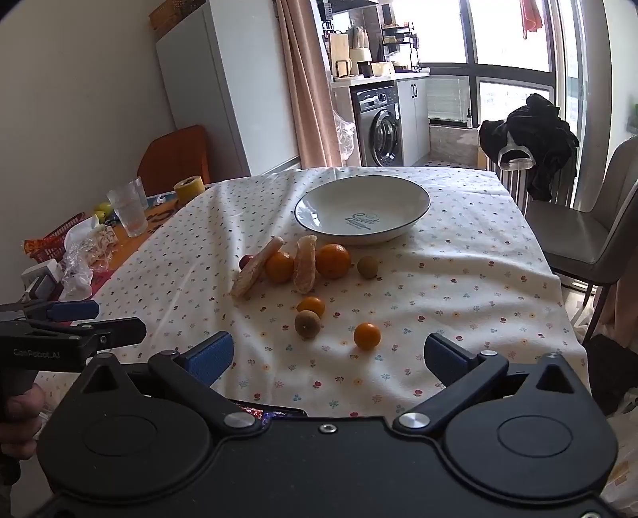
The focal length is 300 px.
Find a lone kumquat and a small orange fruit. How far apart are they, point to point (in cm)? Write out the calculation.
Lone kumquat: at (367, 335), depth: about 26.4 cm
Small orange fruit: at (312, 305), depth: about 30.7 cm
Offset across the image: about 5.6 cm
Depth offset = 30.7 - 26.4 = 4.3 cm
Straight-line distance = sqrt(offset across the image^2 + depth offset^2) = sqrt(5.6^2 + 4.3^2) = 7.1 cm
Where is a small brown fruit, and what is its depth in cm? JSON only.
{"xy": [367, 266], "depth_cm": 34.7}
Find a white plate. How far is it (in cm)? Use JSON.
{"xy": [319, 199], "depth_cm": 49.6}
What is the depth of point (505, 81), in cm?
192.5
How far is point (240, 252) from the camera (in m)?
0.441
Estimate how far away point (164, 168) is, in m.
1.214
